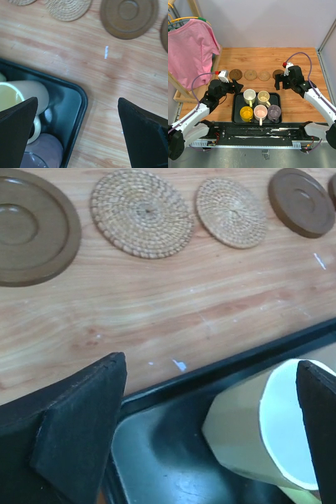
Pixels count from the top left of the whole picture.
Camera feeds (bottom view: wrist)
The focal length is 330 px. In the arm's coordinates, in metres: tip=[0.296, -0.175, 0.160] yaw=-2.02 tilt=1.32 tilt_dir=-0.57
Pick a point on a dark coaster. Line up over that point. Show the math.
Dark coaster: at (9, 224)
Spot straight below the gripper: (141, 407)
Error right in the image: about -0.129 m
Error up in the image: about 0.139 m
Image right, in the arm's axes = (cos(yaw), sin(yaw)) = (cos(-2.02), sin(-2.02)) = (-0.434, -0.901)
Image up, in the arm's axes = (-sin(yaw), cos(yaw)) = (0.901, -0.434)
Move = error right * image right + error up * image up = -0.129 * (-0.434, -0.901) + 0.139 * (0.901, -0.434) = (0.181, 0.056) m
New position = tip + move = (0.296, -0.175) + (0.181, 0.056) = (0.477, -0.119) m
Length of the move = sqrt(0.181^2 + 0.056^2) = 0.189 m
Lined up already (within 0.02 m)? 0.189 >= 0.02, so no
